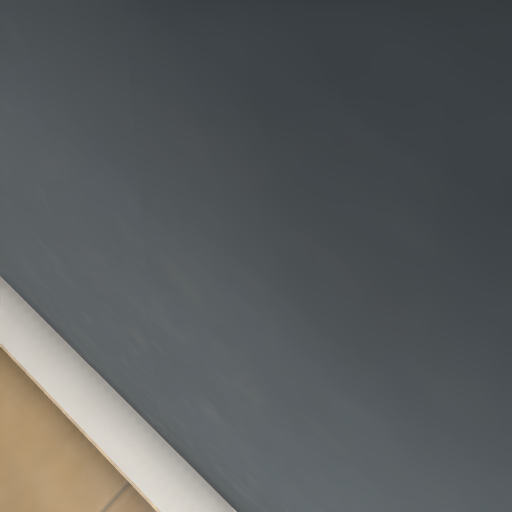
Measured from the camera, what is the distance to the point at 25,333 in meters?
0.593

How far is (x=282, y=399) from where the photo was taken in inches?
8.29

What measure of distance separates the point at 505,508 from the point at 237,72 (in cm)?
14.9

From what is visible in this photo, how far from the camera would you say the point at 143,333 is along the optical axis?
11.98 inches

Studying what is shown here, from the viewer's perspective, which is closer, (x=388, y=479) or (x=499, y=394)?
(x=499, y=394)

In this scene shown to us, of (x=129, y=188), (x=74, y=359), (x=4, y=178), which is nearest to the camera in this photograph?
(x=129, y=188)

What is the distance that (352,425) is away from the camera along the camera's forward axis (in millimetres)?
178

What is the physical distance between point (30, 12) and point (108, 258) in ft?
0.436

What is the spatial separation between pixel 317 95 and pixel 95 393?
21.92 inches

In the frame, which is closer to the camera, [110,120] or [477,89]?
[477,89]

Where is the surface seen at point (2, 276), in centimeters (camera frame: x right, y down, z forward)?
(-33.8, 2.7, 61.5)

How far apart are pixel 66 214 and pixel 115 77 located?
0.136 m

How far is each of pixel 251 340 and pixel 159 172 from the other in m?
0.079

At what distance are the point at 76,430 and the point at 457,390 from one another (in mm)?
648

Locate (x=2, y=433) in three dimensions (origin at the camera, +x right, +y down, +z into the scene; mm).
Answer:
(-349, 244, 635)

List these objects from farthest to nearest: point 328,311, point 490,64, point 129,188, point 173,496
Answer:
point 173,496 → point 129,188 → point 328,311 → point 490,64

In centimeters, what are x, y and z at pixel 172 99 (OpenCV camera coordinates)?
(-2.3, -4.3, 12.6)

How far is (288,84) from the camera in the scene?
0.096 meters

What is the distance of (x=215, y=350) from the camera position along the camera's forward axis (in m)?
0.230

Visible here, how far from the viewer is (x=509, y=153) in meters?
0.075

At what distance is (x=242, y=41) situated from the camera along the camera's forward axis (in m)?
0.097

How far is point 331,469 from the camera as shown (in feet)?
0.738
